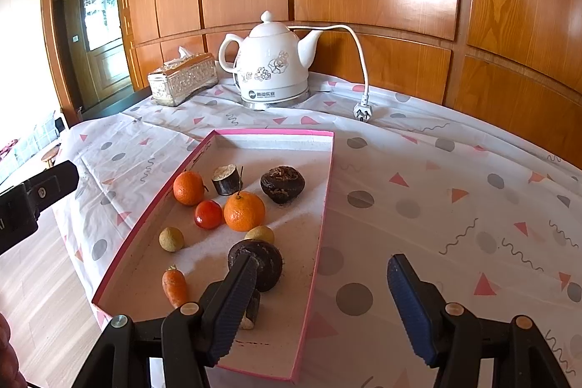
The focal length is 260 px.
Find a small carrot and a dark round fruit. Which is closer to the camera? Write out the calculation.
Small carrot: at (175, 284), depth ≈ 17.7 cm
Dark round fruit: at (281, 182), depth ≈ 26.9 cm
Depths: 17.7 < 26.9
Answer: small carrot
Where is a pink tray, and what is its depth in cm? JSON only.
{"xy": [267, 350], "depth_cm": 15.9}
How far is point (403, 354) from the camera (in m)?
0.158
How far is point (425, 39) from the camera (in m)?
0.399
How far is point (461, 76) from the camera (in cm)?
39.9
